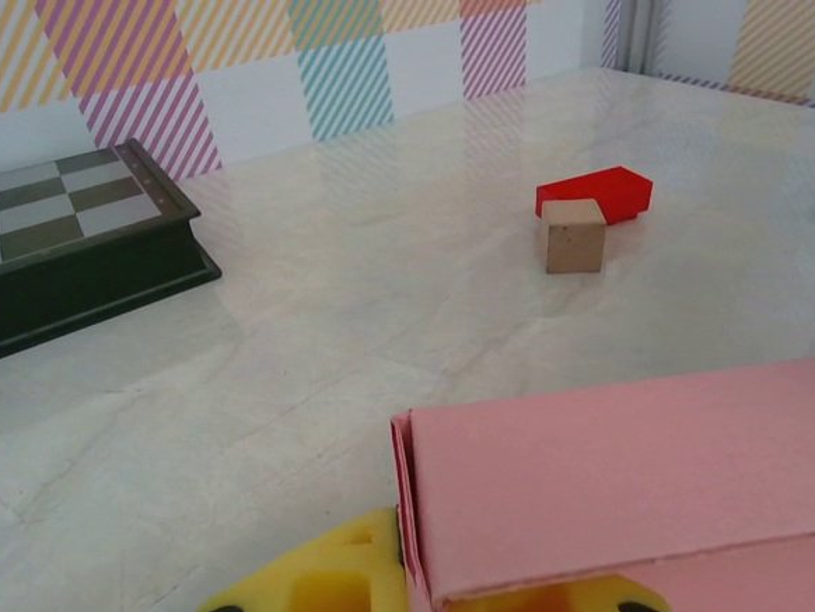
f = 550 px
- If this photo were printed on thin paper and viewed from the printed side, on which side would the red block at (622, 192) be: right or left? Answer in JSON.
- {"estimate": "right"}
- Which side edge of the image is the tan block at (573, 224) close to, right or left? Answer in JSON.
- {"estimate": "right"}
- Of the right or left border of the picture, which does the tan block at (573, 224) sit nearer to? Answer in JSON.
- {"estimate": "right"}
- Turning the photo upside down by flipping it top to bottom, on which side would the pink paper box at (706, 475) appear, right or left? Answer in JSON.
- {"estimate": "right"}
